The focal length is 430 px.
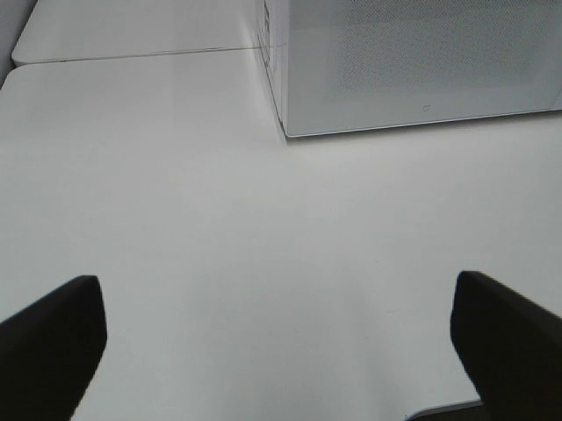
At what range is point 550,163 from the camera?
19.54 inches

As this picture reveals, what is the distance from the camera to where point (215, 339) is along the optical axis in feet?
1.223

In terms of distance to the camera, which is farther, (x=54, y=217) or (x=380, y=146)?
(x=380, y=146)

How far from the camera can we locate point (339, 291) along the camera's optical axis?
40.0 cm

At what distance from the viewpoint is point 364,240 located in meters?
0.436

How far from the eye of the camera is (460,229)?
1.446 feet

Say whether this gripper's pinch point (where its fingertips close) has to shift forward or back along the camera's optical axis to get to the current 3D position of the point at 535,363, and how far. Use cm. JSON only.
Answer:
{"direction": "back", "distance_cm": 3.3}

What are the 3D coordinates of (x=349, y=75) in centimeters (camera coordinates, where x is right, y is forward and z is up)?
(7.5, 46.9, 12.5)

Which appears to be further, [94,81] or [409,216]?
[94,81]

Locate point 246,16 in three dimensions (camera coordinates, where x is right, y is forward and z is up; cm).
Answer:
(-5.7, 75.4, 30.4)

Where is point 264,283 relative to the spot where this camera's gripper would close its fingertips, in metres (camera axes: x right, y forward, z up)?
(-0.014, 0.287, -0.055)

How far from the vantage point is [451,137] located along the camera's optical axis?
53.2 centimetres

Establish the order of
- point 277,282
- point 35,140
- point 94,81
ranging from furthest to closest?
point 94,81, point 35,140, point 277,282

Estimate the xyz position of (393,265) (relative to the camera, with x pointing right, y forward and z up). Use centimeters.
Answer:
(11.0, 41.6, -7.1)

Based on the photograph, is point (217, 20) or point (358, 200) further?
point (217, 20)

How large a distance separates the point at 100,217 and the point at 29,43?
0.427 m

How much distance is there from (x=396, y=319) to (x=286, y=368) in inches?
4.12

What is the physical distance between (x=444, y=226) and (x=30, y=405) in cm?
41.8

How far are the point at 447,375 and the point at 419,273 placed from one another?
0.093 m

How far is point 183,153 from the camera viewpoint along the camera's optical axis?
0.529 m

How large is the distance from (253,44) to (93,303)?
25.06 inches

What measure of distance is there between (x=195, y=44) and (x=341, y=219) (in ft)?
1.350

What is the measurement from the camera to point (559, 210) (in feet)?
1.481

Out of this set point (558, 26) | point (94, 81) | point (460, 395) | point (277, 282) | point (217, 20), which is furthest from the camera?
point (217, 20)

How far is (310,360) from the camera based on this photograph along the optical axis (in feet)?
1.176

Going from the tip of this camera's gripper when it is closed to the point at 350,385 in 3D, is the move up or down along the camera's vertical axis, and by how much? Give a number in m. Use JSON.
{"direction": "down", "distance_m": 0.122}

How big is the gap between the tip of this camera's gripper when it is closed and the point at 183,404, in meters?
0.266
